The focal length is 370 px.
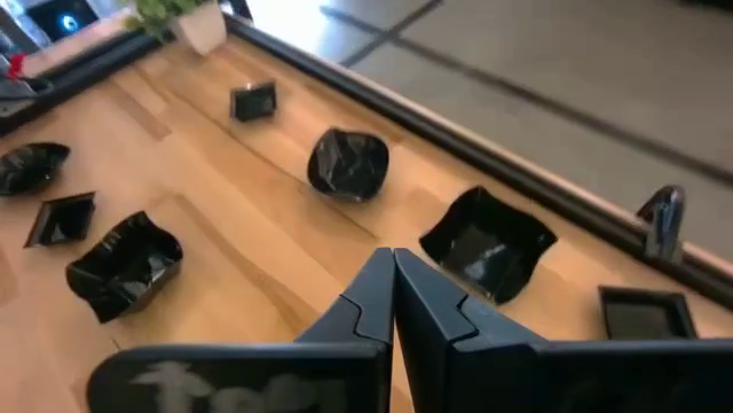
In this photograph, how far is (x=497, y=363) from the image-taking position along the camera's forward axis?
1.73 inches

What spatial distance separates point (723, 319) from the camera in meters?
0.286

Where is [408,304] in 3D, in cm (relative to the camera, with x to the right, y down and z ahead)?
(1.0, 2.2, 8.4)

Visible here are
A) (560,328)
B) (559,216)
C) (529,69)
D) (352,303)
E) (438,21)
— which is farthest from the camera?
(438,21)

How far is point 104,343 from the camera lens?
331 mm

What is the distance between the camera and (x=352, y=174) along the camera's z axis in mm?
398

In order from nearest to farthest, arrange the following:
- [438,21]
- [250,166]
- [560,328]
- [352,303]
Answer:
[352,303]
[560,328]
[250,166]
[438,21]

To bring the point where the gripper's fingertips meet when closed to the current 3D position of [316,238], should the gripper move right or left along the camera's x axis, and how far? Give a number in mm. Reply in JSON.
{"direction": "left", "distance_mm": 58}

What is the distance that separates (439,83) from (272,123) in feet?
4.796

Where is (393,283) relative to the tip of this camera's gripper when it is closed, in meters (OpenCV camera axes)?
(-0.004, -0.001, -0.027)

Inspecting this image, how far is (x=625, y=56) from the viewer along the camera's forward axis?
5.738ft

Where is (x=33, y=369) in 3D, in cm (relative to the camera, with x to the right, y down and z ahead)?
(-29.0, 14.6, 32.4)

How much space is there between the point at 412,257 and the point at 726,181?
1.776m

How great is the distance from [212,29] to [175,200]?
29.6 centimetres

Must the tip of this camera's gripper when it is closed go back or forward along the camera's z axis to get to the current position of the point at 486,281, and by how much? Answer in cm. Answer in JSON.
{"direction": "forward", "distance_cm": 21.6}

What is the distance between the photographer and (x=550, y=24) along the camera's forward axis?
76.68 inches

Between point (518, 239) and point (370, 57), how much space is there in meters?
1.783

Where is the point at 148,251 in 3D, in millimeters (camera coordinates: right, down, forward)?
(-219, 48, 375)

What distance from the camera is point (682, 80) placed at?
1620 mm

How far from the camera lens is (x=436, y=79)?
70.30 inches

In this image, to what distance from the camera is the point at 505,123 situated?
1.587 meters

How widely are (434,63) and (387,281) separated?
6.376ft

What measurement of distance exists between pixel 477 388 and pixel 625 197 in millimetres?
1578

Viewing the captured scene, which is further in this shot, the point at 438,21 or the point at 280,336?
the point at 438,21

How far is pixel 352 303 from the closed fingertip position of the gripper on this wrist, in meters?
0.040

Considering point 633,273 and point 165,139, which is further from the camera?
point 165,139

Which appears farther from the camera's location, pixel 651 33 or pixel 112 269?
pixel 651 33
